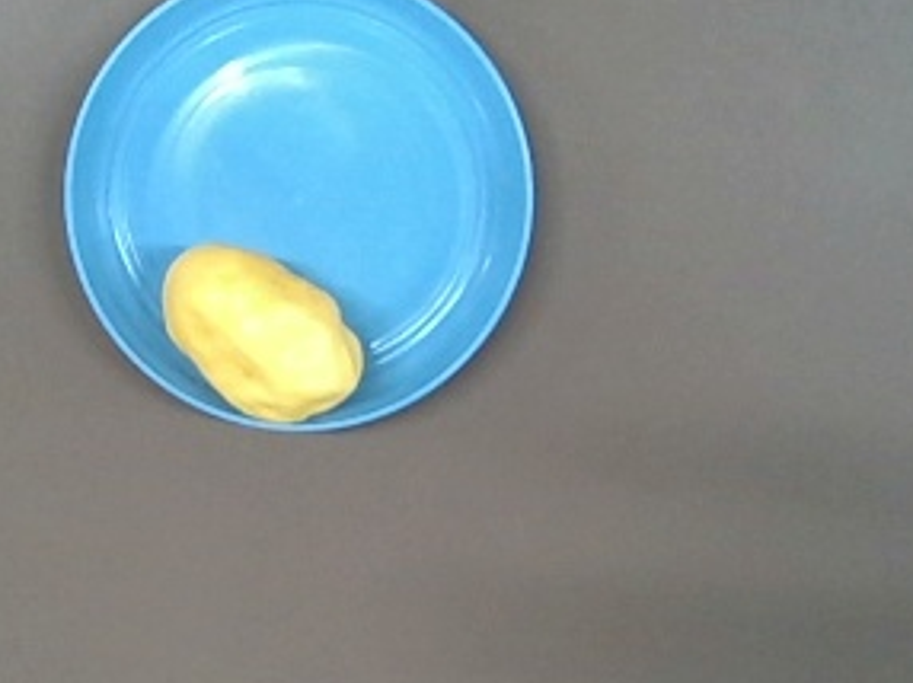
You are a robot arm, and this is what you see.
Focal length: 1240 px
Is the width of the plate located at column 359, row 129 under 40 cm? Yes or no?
Yes.
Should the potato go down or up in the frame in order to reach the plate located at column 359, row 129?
up
